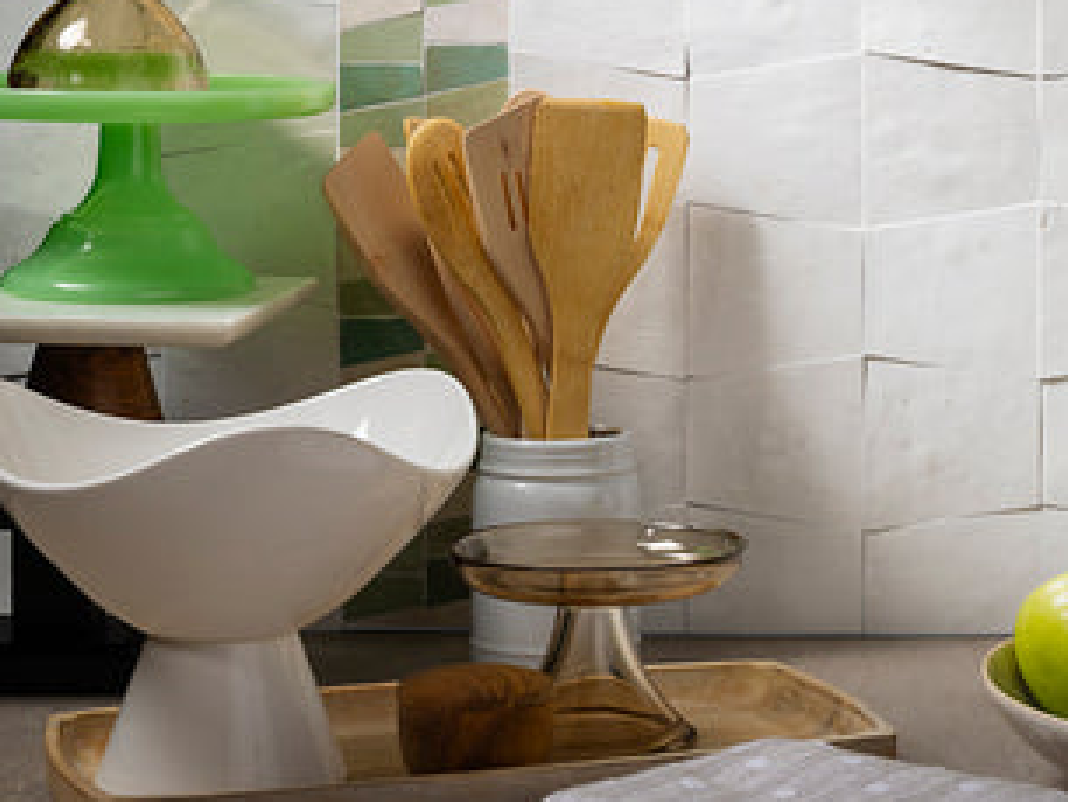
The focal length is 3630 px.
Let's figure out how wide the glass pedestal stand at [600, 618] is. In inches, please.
4.6 in
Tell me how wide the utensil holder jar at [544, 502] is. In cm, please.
8.7 cm
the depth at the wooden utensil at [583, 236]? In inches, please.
75.7 in
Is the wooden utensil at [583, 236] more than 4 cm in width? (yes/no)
yes
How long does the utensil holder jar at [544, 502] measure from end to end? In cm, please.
12.6 cm
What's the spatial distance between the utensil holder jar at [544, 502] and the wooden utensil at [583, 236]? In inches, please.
5.6 in
